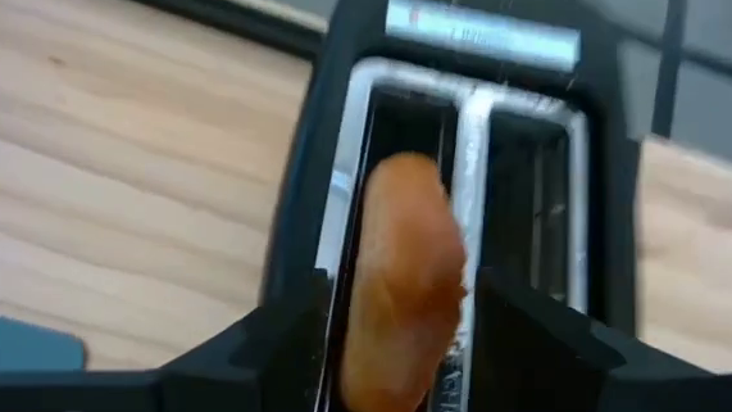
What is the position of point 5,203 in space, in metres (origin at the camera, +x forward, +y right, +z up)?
(0.270, -0.235, 0.002)

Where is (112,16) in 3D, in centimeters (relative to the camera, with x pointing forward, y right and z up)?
(31.6, -19.3, 14.4)

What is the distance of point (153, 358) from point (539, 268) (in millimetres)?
234

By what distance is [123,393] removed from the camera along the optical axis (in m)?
0.035

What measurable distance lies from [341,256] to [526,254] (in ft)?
0.205

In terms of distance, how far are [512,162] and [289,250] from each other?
85 mm

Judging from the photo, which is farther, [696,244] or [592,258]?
[696,244]

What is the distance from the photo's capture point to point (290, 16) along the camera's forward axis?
31.9 centimetres

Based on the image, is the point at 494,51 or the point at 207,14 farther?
the point at 207,14

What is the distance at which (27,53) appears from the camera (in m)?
0.300

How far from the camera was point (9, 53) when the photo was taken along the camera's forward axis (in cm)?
29.8

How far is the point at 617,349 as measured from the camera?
0.063 meters

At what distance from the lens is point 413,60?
6.01 inches

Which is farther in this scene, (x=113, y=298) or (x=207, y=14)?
(x=207, y=14)

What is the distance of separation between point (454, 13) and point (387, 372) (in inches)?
5.08

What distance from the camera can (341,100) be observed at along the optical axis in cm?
14.4

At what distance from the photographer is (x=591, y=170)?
14.8 cm

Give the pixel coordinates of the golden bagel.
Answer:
(403,280)
